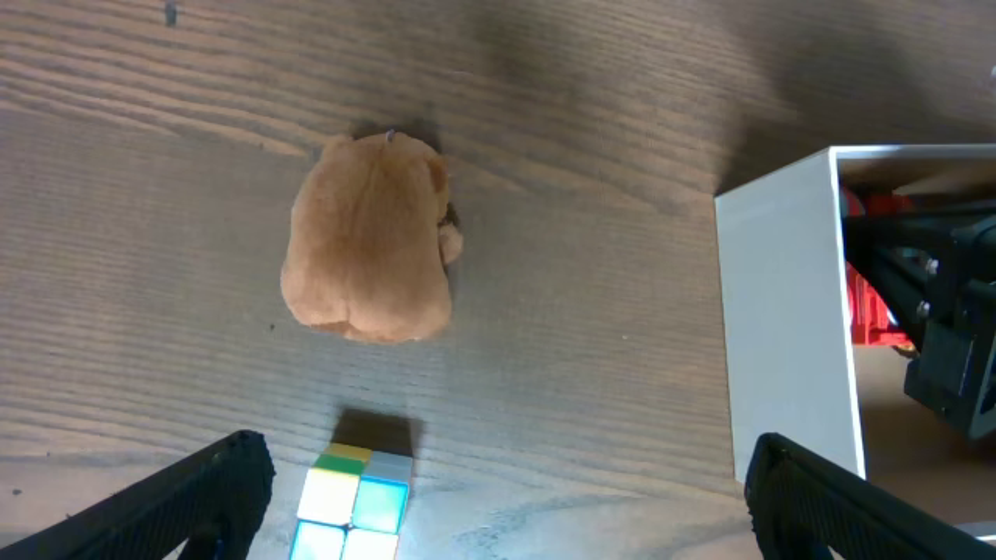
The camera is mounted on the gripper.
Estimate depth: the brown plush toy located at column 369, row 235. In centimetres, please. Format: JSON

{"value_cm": 22.6}

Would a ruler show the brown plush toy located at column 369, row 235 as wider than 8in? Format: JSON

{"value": false}

